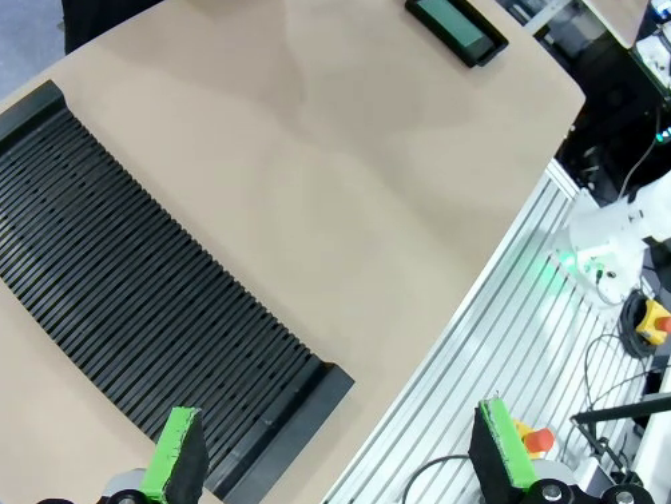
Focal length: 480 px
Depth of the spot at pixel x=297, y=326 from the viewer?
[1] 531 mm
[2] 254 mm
1
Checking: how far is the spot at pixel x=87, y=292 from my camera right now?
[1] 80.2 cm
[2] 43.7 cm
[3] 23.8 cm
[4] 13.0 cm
2
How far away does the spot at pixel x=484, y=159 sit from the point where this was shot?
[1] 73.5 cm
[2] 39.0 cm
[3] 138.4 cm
1
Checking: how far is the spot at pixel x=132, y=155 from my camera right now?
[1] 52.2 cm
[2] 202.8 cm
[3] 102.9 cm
1
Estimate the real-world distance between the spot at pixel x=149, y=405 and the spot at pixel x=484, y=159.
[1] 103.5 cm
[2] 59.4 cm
2
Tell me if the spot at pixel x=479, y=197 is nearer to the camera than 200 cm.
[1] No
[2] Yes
2
